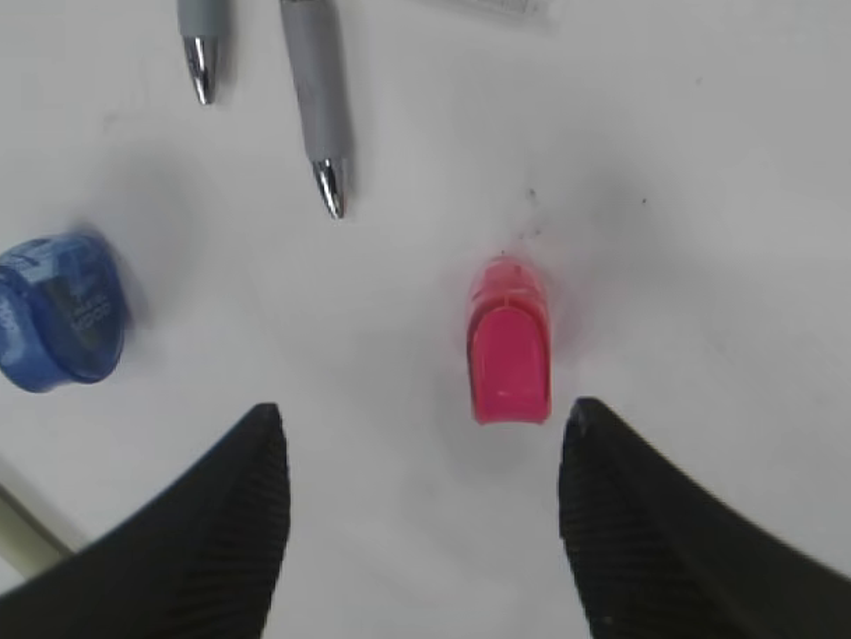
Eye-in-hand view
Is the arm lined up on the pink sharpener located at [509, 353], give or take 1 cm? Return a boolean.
False
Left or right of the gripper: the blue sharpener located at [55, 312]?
Left
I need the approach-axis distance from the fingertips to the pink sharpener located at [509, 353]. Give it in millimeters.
About 33 mm
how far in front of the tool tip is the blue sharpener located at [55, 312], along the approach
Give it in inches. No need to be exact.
About 2 in
